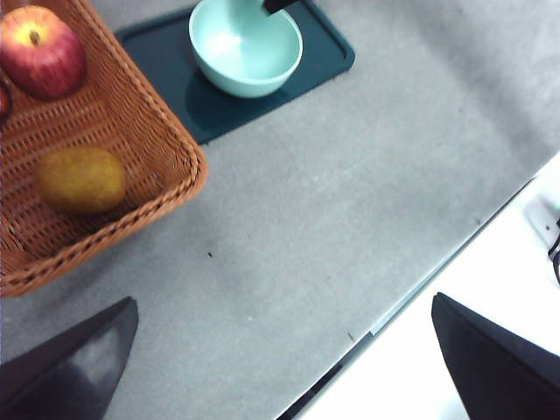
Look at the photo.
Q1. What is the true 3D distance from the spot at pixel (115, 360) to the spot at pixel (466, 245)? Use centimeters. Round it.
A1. 44 centimeters

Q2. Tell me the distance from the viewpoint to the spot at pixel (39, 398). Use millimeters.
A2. 80 millimeters

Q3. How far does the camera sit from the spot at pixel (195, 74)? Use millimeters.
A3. 455 millimeters

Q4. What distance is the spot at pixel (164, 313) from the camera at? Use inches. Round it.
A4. 14 inches

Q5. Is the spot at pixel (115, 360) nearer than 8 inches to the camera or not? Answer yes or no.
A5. Yes

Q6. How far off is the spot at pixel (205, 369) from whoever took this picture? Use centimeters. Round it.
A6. 35 centimeters

